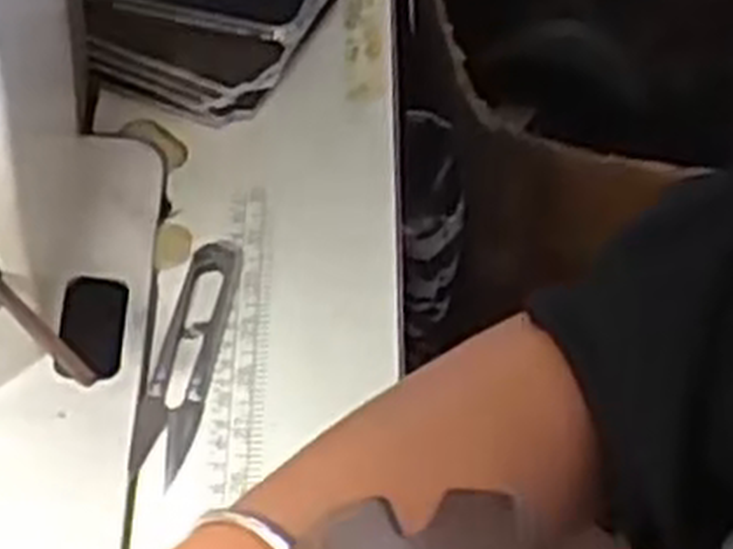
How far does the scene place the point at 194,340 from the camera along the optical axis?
1.778 ft

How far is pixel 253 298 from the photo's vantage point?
0.555m

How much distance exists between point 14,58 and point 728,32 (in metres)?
0.706

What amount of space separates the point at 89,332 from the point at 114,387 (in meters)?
0.031

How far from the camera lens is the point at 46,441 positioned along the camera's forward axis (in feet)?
1.687

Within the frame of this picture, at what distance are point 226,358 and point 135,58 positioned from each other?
166 millimetres

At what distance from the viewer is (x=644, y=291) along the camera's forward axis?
1.293 feet

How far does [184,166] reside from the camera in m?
0.603

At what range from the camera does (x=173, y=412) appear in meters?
0.519

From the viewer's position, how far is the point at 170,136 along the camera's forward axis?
2.013ft

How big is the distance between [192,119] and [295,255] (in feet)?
0.329

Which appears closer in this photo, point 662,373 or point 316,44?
point 662,373

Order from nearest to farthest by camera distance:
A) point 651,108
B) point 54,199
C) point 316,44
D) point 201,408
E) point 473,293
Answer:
point 201,408 < point 54,199 < point 316,44 < point 473,293 < point 651,108

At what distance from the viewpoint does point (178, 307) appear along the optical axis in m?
0.554

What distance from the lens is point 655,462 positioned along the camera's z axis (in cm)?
40.9

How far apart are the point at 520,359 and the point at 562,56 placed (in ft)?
2.309

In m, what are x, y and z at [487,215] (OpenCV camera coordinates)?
(0.088, -0.043, 0.921)

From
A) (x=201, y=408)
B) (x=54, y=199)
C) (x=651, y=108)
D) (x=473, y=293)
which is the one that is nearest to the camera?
(x=201, y=408)

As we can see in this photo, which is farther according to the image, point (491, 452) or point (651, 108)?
point (651, 108)

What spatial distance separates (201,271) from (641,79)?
0.665m

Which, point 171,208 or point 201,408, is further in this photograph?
point 171,208

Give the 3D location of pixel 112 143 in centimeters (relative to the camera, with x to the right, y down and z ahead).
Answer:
(-12.3, -6.4, 60.8)

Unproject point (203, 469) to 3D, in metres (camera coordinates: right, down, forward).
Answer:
(-0.067, 0.080, 0.505)
